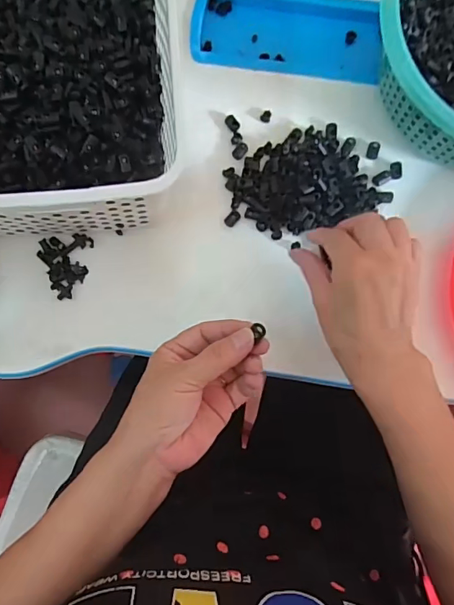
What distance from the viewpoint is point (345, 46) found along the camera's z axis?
53.3cm

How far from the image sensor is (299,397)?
1.449ft

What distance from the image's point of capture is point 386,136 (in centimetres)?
49.1

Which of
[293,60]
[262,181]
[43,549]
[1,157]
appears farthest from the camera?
[293,60]

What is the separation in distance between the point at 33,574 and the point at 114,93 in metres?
0.383

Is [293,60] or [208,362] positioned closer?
[208,362]

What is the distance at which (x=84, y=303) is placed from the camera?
1.405 feet

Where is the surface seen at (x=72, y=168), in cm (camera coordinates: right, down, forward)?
(-13.3, -11.2, 39.8)

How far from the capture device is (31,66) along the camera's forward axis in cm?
39.9

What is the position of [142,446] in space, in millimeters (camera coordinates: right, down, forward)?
(-58, 99, 307)

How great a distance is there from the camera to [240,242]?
455mm

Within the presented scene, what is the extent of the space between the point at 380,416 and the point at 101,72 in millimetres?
361

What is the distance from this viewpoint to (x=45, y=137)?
1.277 feet

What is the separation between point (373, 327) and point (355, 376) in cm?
4.0

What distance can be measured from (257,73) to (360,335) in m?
0.308

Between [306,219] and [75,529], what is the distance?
1.068ft

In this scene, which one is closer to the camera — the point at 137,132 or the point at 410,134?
the point at 137,132

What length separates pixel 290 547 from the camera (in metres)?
0.392

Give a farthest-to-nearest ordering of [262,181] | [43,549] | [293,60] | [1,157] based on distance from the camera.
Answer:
1. [293,60]
2. [262,181]
3. [1,157]
4. [43,549]

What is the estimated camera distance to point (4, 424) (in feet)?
3.308

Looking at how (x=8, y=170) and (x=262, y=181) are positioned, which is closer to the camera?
(x=8, y=170)

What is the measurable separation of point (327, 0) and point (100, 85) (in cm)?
28.3

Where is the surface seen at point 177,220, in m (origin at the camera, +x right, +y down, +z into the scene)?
(-0.049, -0.074, 0.450)
